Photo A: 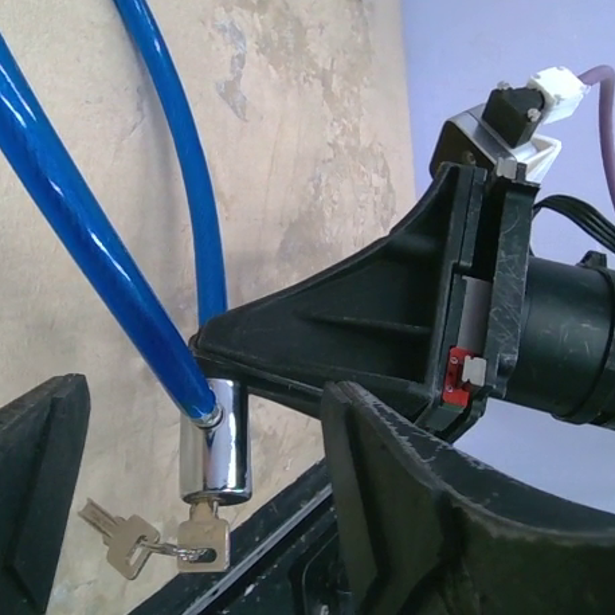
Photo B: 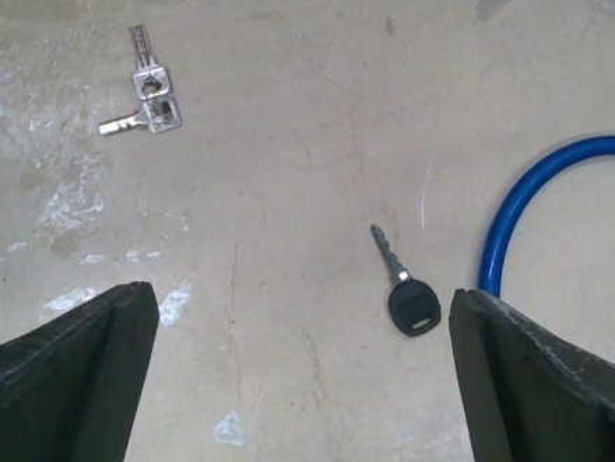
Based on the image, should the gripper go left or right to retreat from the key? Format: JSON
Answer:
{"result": "left"}
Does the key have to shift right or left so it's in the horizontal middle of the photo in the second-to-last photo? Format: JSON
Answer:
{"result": "right"}
